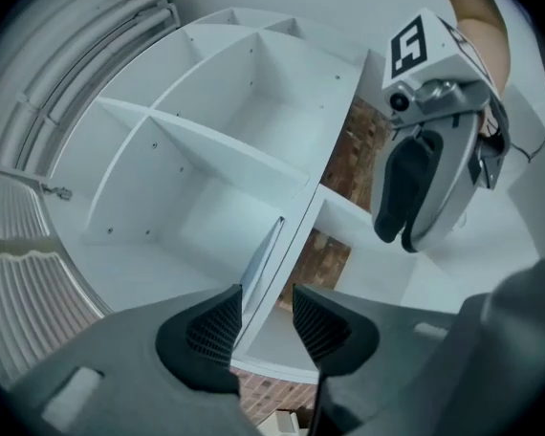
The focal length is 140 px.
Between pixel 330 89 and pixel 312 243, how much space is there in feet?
1.742

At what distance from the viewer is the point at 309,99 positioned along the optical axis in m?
0.430

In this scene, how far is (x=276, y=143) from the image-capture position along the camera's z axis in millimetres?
461

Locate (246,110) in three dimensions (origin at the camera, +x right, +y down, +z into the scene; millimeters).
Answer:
(-99, -403, 462)

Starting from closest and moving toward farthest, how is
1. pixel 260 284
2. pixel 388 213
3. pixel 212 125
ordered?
pixel 388 213
pixel 260 284
pixel 212 125

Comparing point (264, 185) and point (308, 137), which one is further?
point (308, 137)

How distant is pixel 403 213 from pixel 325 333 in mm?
117

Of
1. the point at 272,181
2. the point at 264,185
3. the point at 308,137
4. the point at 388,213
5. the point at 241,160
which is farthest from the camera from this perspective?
the point at 308,137

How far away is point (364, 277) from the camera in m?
0.319

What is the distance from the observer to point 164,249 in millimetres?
377

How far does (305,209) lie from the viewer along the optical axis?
0.623 feet

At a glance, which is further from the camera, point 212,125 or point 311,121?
point 311,121

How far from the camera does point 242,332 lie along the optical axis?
0.166 m

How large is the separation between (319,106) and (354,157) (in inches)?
10.64

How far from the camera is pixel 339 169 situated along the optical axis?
549mm

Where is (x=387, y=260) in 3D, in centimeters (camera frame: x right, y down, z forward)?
(26.6, 9.9, 27.5)

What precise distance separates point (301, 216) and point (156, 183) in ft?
1.146

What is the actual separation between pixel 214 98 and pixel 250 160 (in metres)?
0.297

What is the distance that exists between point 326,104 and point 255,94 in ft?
0.926

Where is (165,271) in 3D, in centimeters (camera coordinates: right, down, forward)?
(-24.2, 12.2, 27.6)

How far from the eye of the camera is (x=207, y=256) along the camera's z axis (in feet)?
1.312

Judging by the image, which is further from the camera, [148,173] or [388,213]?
[148,173]

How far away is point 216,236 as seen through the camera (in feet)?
1.344
